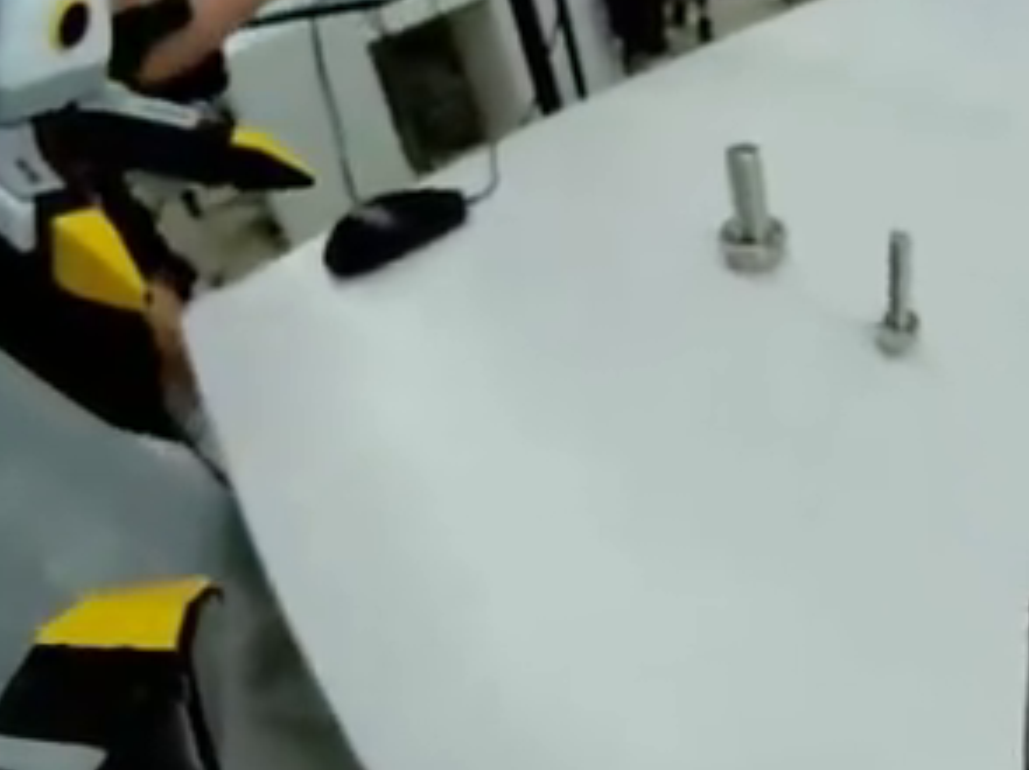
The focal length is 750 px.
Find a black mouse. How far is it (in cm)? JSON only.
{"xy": [400, 222], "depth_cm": 49.8}
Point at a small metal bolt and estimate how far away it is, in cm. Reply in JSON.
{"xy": [750, 232], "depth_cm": 38.6}
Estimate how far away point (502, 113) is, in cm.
237.8
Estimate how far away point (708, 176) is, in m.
0.500
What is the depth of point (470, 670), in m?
0.232
